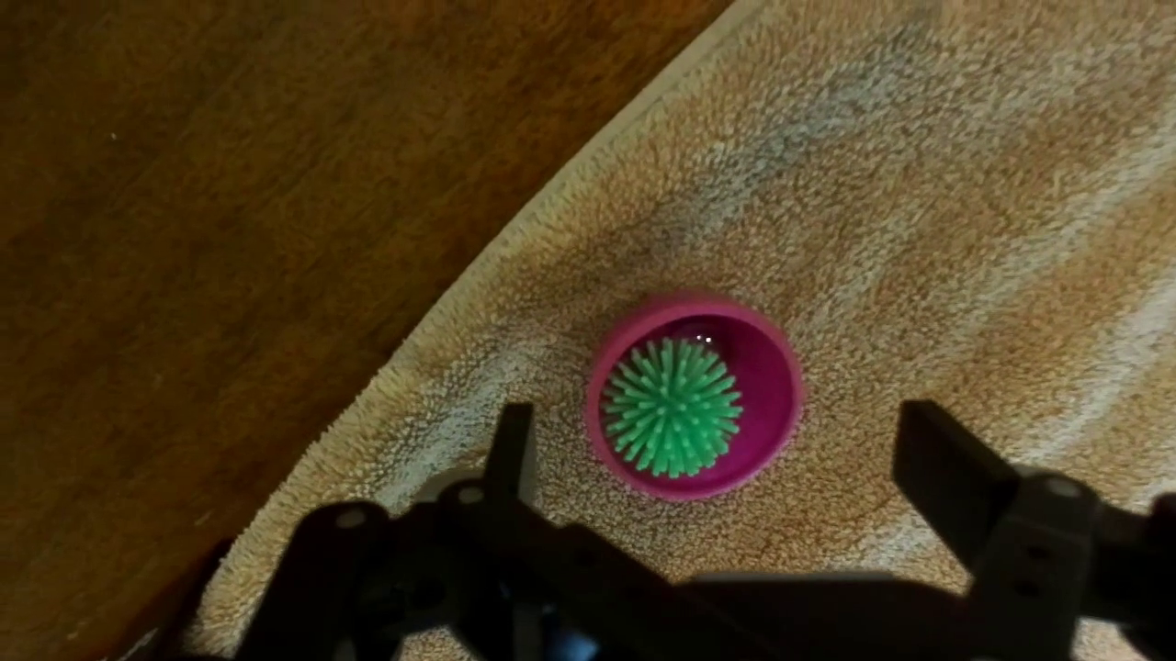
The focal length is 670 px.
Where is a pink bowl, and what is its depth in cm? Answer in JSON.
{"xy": [769, 395], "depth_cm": 18.6}
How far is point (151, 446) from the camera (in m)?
0.211
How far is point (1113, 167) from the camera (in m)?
0.197
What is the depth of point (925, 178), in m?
0.196
